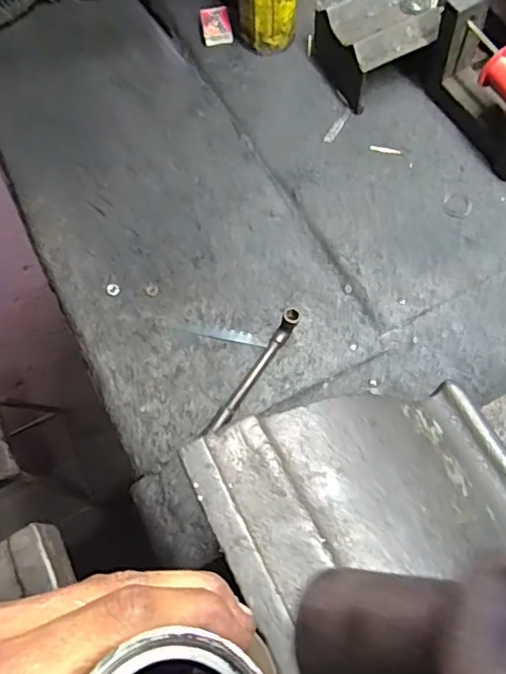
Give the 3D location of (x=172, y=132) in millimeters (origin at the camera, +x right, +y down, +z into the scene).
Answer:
(-103, -262, 718)

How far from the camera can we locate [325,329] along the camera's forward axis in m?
0.62

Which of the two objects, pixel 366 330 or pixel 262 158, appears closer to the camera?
pixel 366 330

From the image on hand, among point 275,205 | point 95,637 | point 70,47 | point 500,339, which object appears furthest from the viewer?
point 70,47

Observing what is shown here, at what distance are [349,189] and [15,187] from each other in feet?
1.37

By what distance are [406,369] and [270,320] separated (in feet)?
0.50

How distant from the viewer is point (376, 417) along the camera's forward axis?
331 millimetres

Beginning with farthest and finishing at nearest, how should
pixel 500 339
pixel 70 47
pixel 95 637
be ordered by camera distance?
pixel 70 47, pixel 500 339, pixel 95 637

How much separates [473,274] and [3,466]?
76.3 centimetres

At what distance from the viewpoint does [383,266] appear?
2.080 ft

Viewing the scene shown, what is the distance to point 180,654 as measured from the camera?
0.17m

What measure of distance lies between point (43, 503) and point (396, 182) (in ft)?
3.70

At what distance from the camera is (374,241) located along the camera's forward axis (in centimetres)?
64.6

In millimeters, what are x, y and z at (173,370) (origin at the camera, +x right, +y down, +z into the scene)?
(-83, 35, 602)

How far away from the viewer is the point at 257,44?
0.74 metres

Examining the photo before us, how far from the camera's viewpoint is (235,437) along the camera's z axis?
0.983ft

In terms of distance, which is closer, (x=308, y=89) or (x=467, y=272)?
(x=467, y=272)

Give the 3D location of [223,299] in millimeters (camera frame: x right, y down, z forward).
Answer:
(-33, -42, 631)

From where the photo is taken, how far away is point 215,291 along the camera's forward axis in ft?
2.08

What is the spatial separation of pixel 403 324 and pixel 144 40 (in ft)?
1.77

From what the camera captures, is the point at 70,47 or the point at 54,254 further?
the point at 70,47

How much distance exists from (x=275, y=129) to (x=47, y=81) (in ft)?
1.09

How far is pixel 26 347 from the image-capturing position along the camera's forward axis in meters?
1.53
